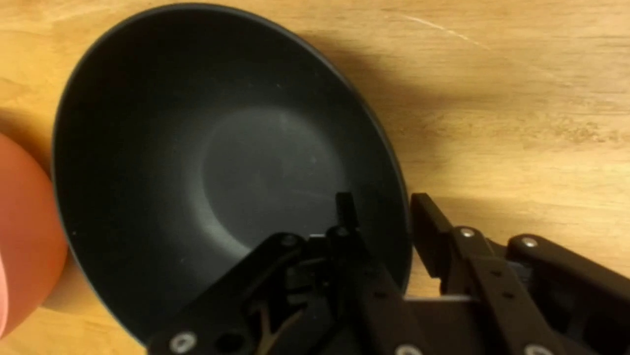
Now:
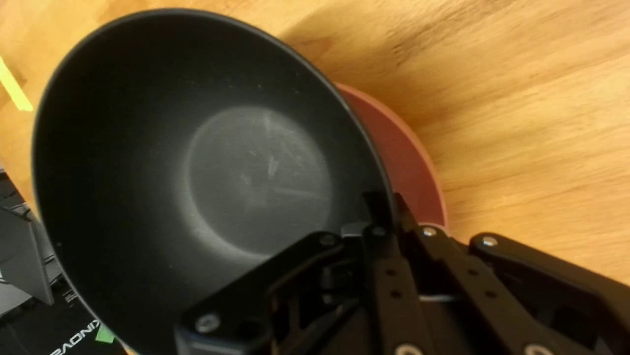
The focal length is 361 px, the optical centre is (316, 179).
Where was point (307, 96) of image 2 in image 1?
moved
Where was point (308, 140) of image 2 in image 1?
moved
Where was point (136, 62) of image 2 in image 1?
moved
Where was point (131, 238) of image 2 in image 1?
moved
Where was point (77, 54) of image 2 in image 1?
moved
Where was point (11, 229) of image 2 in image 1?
out of view
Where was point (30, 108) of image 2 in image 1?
out of view
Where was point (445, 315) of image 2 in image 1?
on the gripper
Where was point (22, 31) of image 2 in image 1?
out of view
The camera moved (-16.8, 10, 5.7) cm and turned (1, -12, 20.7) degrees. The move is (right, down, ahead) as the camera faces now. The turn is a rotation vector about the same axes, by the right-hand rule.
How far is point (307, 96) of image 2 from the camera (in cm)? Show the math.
Match in image 1: it moved, so can't triangulate
Estimated depth ≈ 16.6 cm
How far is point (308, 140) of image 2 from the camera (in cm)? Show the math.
Match in image 1: it moved, so can't triangulate
Estimated depth ≈ 19.1 cm
